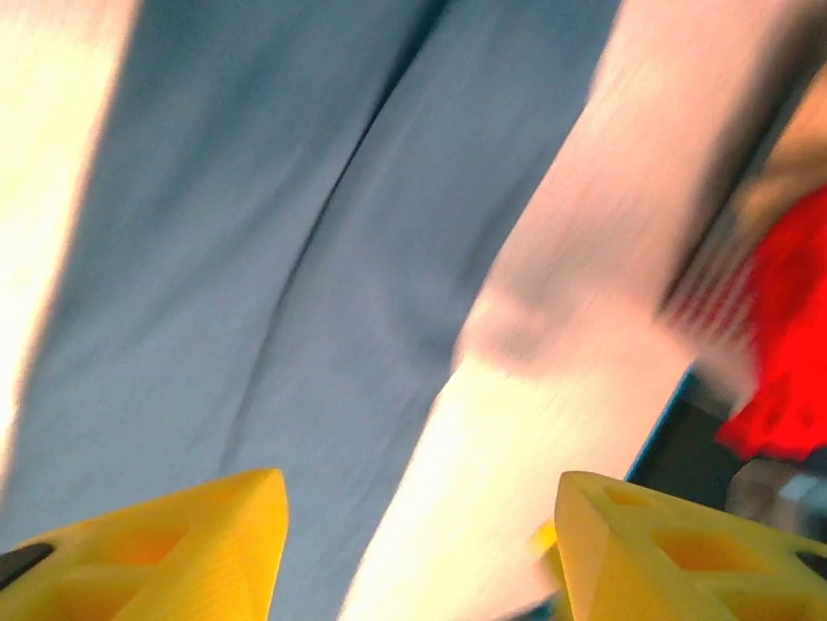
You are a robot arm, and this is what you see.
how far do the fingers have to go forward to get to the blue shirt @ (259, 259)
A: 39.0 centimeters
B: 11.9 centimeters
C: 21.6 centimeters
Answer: B
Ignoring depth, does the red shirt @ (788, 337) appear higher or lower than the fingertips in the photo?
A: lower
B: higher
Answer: B
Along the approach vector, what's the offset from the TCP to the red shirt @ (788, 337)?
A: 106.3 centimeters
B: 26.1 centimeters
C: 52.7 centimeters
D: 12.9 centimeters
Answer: B
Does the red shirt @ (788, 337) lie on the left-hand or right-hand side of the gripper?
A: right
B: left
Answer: A
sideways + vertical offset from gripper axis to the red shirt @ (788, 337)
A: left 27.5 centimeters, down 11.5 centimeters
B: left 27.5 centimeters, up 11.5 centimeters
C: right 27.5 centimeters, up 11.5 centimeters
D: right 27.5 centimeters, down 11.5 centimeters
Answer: D
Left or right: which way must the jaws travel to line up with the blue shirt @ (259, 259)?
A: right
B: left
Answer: B
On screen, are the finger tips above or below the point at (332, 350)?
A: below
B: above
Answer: A
